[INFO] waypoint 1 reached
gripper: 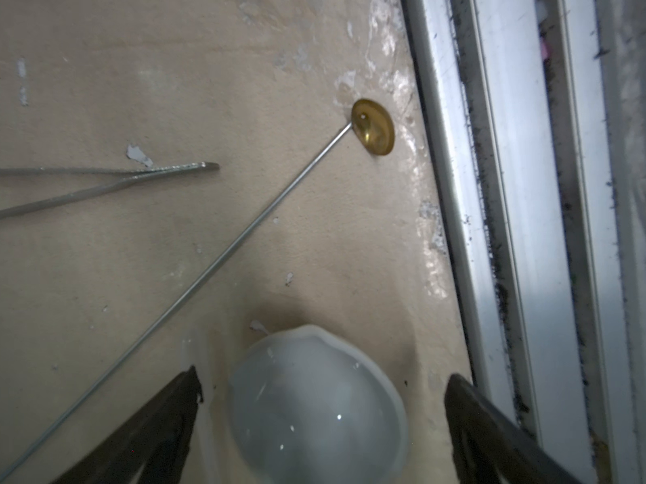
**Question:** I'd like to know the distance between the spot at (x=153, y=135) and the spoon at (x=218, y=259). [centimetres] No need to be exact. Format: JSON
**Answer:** {"value_cm": 5}

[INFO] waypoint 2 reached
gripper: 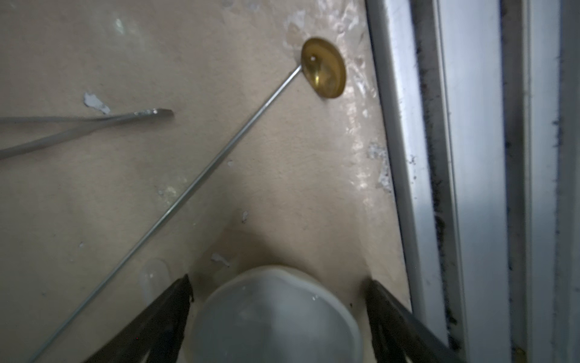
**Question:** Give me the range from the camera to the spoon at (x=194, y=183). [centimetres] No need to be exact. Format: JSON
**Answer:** {"value_cm": 9}

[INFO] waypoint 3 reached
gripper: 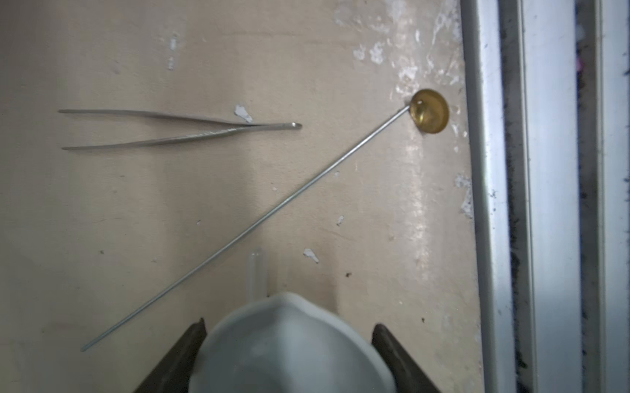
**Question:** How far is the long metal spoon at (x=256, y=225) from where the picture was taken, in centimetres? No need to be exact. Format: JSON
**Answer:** {"value_cm": 14}

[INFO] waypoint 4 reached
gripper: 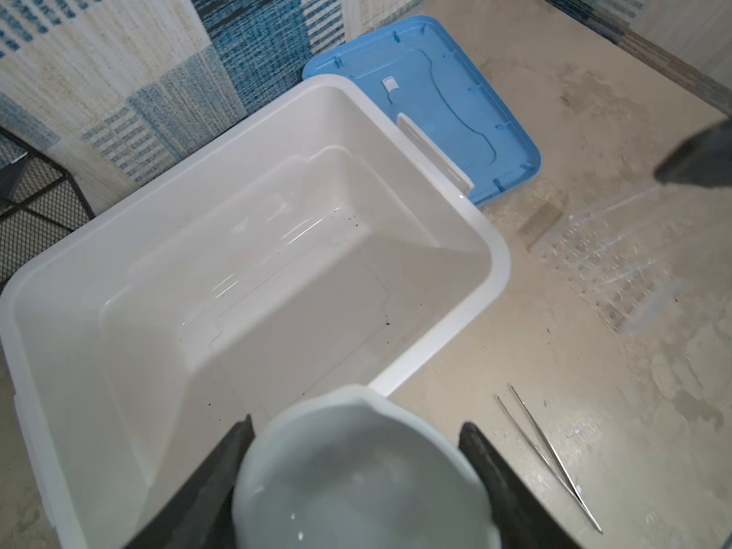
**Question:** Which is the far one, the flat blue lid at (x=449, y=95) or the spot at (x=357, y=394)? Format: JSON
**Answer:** {"value": "flat blue lid at (x=449, y=95)"}

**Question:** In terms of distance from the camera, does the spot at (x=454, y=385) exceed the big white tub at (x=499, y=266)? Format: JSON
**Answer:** {"value": true}

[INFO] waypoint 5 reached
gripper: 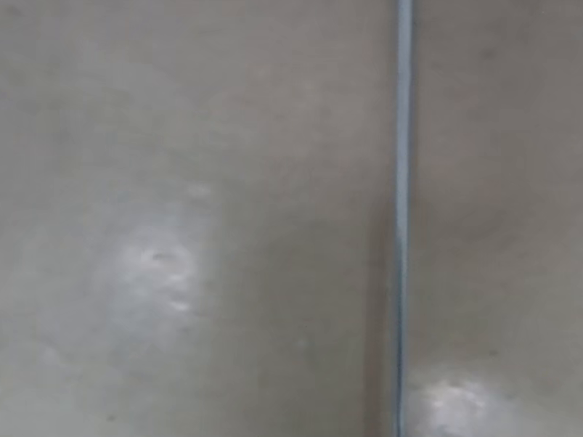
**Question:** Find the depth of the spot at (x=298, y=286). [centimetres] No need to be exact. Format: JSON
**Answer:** {"value_cm": 8}

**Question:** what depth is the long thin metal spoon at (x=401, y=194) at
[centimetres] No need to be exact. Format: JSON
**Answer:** {"value_cm": 7}

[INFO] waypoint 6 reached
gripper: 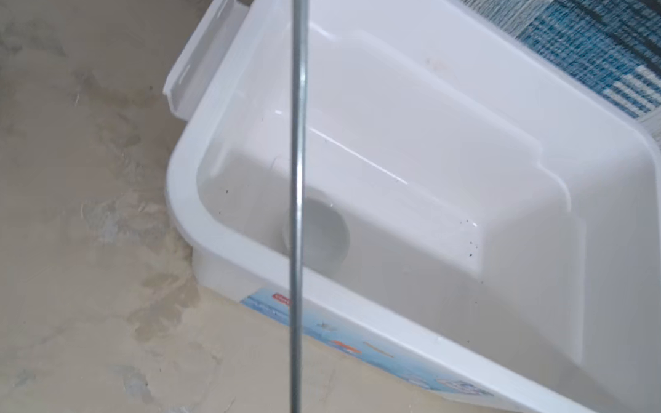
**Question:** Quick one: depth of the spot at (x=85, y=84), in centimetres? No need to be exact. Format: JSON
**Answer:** {"value_cm": 36}

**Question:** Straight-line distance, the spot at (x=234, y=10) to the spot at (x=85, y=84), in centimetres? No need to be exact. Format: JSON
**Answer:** {"value_cm": 18}

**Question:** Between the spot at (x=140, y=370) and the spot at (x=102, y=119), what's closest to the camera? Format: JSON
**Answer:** {"value": "spot at (x=140, y=370)"}

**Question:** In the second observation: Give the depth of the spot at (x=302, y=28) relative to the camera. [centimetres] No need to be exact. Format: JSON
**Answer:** {"value_cm": 7}

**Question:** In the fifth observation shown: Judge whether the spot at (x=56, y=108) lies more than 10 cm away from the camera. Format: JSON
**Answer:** {"value": false}

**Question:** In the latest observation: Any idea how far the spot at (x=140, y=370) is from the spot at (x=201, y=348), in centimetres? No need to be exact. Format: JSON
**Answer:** {"value_cm": 5}

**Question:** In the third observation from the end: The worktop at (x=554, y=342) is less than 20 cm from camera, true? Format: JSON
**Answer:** {"value": false}

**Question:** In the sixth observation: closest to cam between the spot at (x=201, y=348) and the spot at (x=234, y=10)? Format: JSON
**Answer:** {"value": "spot at (x=234, y=10)"}

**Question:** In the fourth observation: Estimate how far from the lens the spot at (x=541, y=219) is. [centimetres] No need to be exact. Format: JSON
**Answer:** {"value_cm": 41}

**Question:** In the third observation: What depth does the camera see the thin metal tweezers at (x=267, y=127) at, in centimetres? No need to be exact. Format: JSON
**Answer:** {"value_cm": 13}

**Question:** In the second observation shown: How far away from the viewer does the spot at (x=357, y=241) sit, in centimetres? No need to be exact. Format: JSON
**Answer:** {"value_cm": 9}

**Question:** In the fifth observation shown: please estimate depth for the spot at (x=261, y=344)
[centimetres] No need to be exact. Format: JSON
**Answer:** {"value_cm": 8}

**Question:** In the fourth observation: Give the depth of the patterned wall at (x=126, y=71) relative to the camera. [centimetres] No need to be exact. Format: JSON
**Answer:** {"value_cm": 35}

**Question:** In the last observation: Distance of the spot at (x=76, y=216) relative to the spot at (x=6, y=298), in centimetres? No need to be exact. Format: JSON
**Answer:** {"value_cm": 7}

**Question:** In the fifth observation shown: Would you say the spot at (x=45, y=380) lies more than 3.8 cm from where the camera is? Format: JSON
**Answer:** {"value": true}

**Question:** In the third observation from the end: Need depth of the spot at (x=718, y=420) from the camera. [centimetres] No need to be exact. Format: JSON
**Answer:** {"value_cm": 34}

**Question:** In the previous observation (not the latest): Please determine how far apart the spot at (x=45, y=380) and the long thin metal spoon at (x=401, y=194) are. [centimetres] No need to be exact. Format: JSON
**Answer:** {"value_cm": 6}

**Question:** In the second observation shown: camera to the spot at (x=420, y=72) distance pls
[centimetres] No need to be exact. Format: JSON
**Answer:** {"value_cm": 8}

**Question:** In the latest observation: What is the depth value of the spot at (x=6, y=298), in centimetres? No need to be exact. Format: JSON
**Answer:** {"value_cm": 28}

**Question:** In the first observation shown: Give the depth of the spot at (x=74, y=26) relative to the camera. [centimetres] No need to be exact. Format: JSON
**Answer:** {"value_cm": 10}

